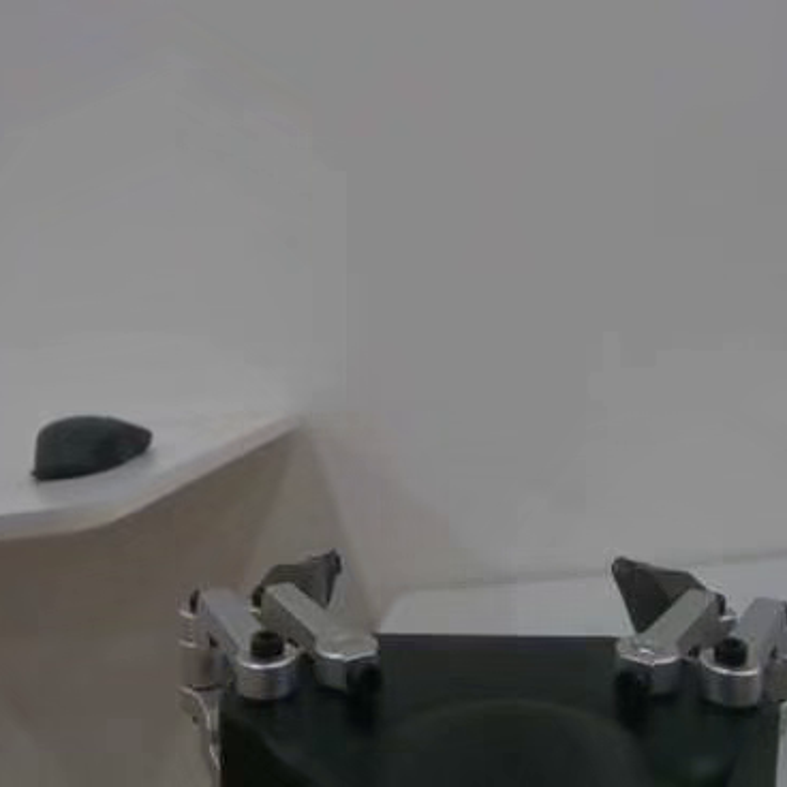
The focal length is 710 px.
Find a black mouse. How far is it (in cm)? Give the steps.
Location: (86, 443)
Edges: (38, 452), (150, 436)
Size in the image = sqrt((150 - 38)^2 + (452 - 436)^2) = 113 px
Physical size ≈ 8.3 cm
Distance from the camera = focal length * physical size / size in the image = 710 * 8.3 / 113 = 52.2 cm
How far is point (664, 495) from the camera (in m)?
0.70
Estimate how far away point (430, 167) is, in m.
0.67
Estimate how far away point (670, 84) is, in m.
0.64
